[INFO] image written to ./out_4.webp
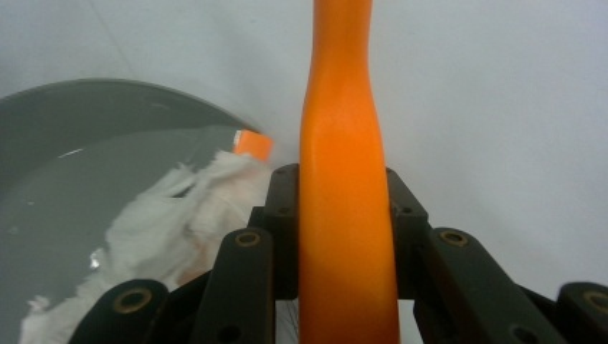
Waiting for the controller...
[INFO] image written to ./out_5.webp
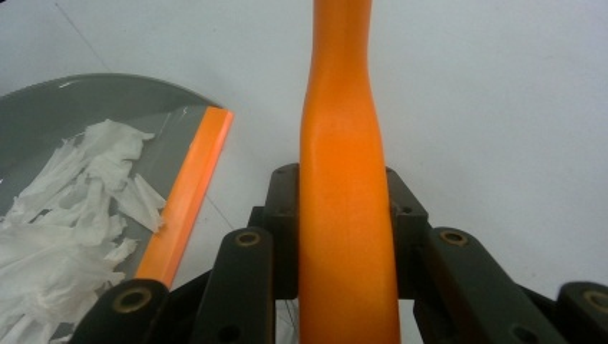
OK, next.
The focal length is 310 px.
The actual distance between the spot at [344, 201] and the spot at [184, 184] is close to 127 millimeters.
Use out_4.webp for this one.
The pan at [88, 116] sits 173 millimeters from the camera.
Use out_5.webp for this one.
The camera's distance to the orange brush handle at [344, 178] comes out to 81 millimeters.
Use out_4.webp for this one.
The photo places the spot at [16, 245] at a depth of 161 millimeters.
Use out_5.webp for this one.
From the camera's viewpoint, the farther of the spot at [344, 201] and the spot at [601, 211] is the spot at [601, 211].
